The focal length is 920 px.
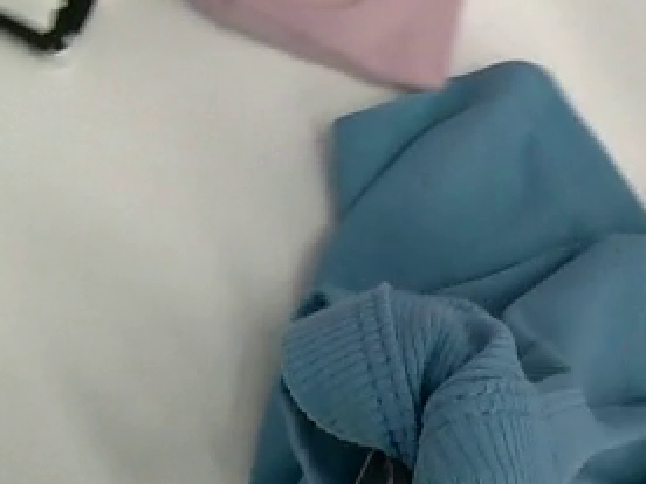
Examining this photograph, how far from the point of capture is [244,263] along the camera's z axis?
37.7 centimetres

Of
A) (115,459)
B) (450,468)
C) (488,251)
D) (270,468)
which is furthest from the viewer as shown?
(488,251)

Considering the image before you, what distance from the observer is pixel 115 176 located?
1.237ft

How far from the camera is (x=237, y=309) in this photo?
371 mm

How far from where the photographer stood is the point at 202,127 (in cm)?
38.9

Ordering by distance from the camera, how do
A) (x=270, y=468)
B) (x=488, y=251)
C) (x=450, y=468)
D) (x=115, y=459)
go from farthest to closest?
1. (x=488, y=251)
2. (x=115, y=459)
3. (x=270, y=468)
4. (x=450, y=468)

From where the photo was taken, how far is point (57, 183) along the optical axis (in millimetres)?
373

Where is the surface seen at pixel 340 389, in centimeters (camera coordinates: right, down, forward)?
(0.3, 2.2, 13.6)

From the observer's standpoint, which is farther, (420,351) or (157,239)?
(157,239)

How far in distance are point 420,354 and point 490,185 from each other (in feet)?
0.86

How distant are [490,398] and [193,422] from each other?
245 millimetres

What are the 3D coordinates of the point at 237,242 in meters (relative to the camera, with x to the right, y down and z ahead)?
(-0.033, 0.001, 0.379)

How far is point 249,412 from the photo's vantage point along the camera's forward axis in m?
0.36

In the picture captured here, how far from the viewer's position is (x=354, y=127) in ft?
1.26

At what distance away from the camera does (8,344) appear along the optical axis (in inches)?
13.90

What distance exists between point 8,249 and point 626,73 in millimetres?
284

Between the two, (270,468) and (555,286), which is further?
(555,286)

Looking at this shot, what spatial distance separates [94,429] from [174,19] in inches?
6.68

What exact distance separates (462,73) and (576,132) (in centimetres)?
5.8

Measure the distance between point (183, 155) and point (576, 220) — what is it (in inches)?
6.62

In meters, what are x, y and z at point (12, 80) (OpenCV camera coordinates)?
(-0.118, -0.061, 0.381)

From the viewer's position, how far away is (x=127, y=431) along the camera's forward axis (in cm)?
35.1
